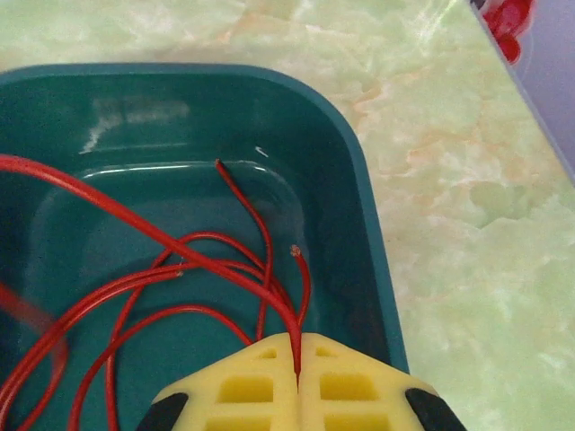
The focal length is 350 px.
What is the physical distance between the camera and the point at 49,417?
0.481 ft

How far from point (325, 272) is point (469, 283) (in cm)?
9.0

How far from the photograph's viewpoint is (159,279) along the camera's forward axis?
16.5 centimetres

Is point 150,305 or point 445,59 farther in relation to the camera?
point 445,59

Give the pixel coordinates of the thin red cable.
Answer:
(235, 280)

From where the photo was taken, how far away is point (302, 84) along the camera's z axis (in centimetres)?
14.4

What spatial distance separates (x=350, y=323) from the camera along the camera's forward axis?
0.460 feet

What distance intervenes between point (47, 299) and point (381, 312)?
15.0 cm

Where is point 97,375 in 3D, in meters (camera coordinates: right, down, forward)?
(-0.086, 0.071, 0.154)

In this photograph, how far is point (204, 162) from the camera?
0.613ft

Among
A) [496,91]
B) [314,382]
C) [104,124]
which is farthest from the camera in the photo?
[496,91]

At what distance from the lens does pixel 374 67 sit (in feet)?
0.781

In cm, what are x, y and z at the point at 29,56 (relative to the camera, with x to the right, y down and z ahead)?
(-15.7, -9.6, 20.8)

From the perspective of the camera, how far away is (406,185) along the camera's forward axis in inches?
8.28

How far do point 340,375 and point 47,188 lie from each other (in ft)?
0.558

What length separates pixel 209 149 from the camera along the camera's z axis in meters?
0.181

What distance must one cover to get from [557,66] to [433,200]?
0.191 m

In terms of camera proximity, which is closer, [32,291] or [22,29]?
[32,291]
